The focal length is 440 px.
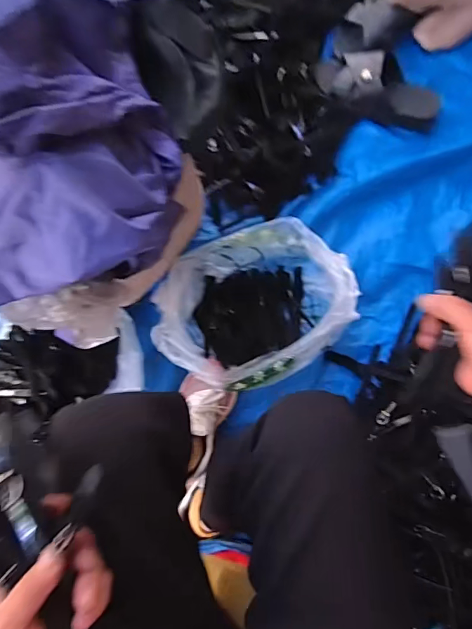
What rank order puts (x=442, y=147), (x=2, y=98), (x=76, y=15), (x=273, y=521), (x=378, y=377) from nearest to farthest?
(x=273, y=521) → (x=2, y=98) → (x=76, y=15) → (x=378, y=377) → (x=442, y=147)

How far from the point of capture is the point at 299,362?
70.5cm

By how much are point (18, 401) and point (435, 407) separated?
2.181 feet

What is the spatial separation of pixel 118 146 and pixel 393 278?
51.7cm

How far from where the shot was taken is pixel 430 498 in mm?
623

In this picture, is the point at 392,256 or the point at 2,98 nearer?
the point at 2,98

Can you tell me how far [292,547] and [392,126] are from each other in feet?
2.485

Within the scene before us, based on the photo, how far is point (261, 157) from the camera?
0.824 metres

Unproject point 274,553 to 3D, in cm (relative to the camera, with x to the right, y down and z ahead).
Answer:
(3.3, 20.6, 35.4)

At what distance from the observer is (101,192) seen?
1.520 feet

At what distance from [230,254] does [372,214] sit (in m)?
0.275

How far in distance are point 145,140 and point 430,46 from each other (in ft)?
2.136

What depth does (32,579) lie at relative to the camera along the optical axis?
26.4 centimetres

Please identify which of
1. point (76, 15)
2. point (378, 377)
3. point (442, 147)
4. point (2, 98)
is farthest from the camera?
point (442, 147)

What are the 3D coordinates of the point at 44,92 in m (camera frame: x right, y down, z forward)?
(-0.189, -0.215, 0.460)

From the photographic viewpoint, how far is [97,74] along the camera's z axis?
50.4cm

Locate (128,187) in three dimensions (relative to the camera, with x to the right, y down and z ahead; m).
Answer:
(-0.113, -0.130, 0.478)

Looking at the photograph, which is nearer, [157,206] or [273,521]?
[273,521]

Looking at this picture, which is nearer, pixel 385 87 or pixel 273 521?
pixel 273 521

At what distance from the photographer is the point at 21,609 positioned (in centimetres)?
25.6

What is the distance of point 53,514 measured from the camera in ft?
0.946

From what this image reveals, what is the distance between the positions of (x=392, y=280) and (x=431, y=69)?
0.405 metres

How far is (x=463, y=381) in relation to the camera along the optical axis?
382 millimetres
